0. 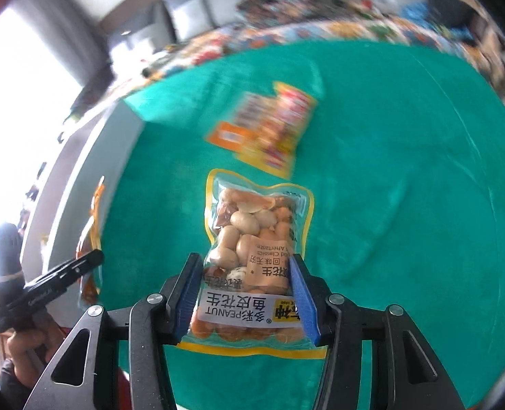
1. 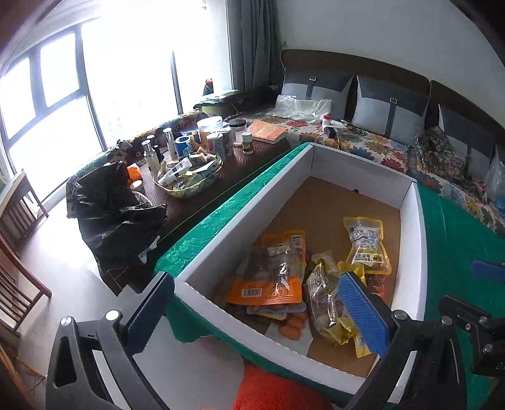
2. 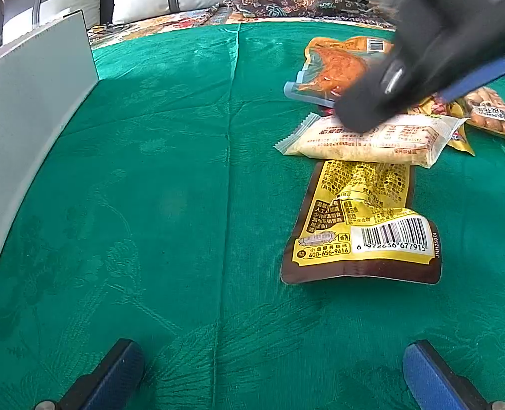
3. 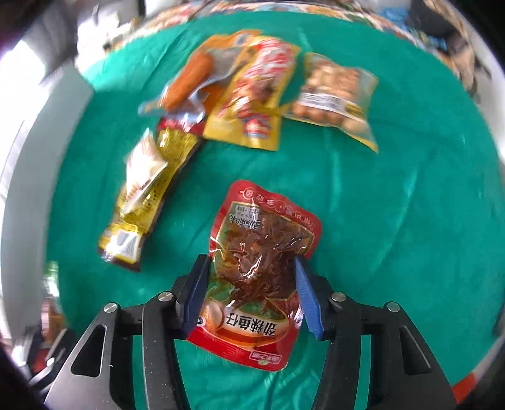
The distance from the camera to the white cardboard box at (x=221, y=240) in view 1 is 27.6 cm.
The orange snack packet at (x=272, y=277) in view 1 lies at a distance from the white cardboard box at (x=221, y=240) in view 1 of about 9.5 cm.
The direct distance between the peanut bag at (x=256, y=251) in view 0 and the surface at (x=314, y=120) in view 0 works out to 22.5 cm.
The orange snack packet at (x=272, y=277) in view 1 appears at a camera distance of 28.3 cm.
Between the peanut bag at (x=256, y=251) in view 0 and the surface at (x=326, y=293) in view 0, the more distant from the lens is the peanut bag at (x=256, y=251) in view 0.
